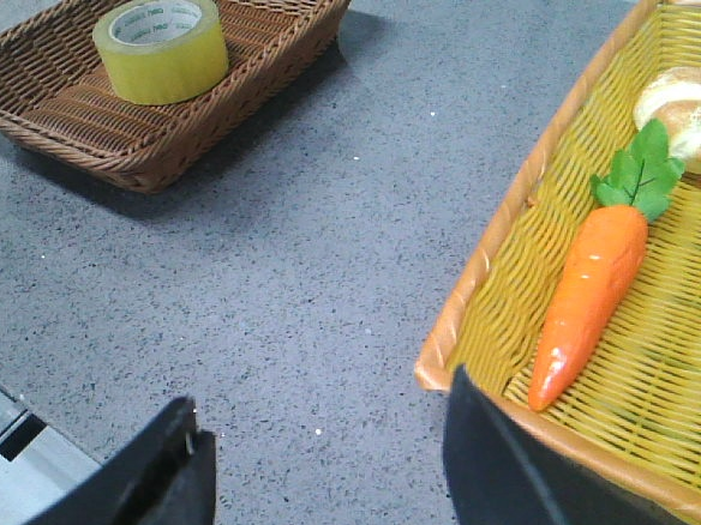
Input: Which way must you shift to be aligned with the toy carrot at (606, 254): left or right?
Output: Right.
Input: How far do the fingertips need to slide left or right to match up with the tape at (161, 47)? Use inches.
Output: 5.1 inches to the left.
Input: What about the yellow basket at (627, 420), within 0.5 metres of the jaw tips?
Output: Yep.
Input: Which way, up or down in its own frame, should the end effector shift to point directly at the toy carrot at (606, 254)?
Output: Down.
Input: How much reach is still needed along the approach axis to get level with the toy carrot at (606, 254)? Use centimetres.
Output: About 22.0 centimetres.
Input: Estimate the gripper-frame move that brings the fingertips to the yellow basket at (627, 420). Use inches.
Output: 6.2 inches to the right, then 4.2 inches down, then 6.4 inches forward.
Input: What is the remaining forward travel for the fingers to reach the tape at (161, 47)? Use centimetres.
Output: About 42.3 centimetres.
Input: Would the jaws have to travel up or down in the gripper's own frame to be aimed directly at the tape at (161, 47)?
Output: Up.
